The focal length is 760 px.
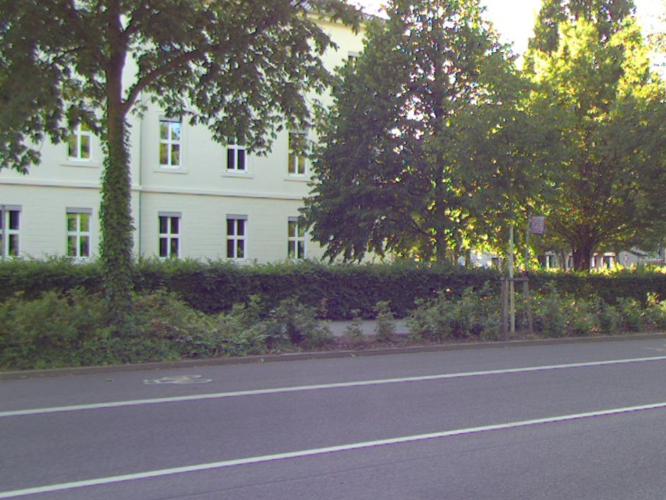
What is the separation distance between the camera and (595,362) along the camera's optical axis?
1128cm

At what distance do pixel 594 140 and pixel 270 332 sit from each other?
14.1 meters

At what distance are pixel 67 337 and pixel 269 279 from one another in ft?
26.7

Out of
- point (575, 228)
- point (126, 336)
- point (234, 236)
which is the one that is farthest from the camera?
point (234, 236)

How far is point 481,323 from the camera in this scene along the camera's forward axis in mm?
15973

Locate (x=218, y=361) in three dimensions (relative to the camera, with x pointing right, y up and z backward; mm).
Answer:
(-1776, -1678, -11969)

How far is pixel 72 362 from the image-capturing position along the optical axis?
1151cm

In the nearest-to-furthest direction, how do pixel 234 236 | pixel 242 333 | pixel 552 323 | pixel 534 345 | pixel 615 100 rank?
pixel 242 333, pixel 534 345, pixel 552 323, pixel 615 100, pixel 234 236

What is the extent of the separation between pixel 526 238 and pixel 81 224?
18.1m

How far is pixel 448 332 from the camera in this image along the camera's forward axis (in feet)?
51.6

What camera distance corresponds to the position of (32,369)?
36.9ft

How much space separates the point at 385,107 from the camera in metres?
24.3

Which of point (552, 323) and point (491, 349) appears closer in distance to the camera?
point (491, 349)

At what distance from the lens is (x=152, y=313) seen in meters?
14.2

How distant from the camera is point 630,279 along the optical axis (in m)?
26.0

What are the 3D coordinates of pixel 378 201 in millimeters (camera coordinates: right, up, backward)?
(1565, 1544, -25030)

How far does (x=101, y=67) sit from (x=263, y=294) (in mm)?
8235

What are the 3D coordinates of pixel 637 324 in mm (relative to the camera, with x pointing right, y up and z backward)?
(7421, -1733, -17892)

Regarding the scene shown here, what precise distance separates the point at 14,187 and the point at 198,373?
76.4 ft

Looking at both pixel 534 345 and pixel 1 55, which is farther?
pixel 534 345

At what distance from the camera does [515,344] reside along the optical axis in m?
14.5

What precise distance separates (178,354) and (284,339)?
2.34 metres

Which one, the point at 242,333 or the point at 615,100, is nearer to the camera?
the point at 242,333
